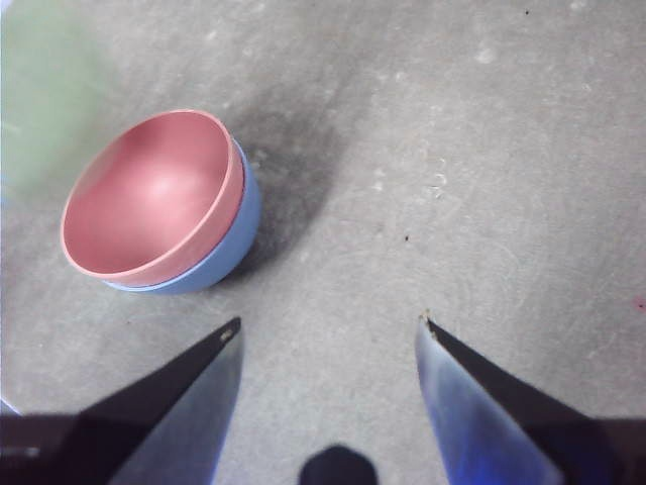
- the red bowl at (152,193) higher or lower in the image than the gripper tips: Higher.
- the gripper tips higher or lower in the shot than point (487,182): Lower.
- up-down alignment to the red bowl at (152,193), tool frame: Down by 35 millimeters.
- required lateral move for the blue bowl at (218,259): Left.
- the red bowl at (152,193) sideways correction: Left by 158 millimeters.
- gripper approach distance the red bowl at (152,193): 281 millimeters.
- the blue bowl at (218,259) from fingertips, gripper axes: Left by 79 millimeters, down by 55 millimeters, forward by 179 millimeters.
